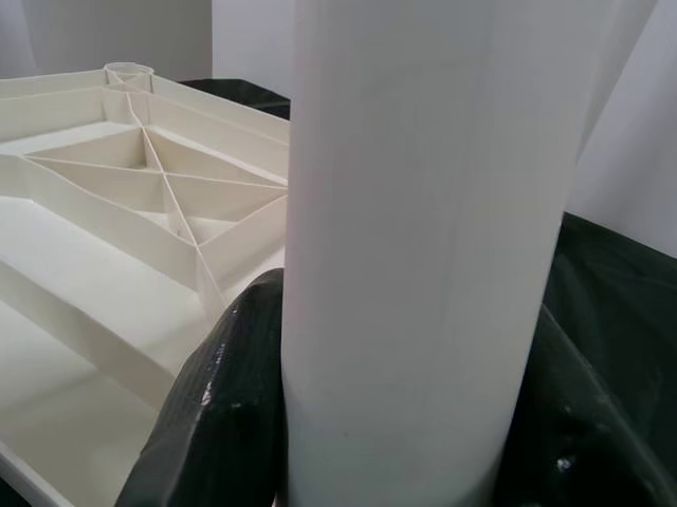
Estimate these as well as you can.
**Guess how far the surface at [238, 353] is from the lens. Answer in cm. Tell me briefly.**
It's 6.0 cm away.

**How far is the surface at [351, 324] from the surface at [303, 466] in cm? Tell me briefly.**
~2.3 cm

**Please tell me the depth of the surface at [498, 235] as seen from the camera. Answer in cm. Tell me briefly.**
About 5.2 cm from the camera.

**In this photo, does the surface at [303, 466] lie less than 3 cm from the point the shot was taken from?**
no

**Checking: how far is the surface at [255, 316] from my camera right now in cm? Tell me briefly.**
It's about 6.6 cm away.

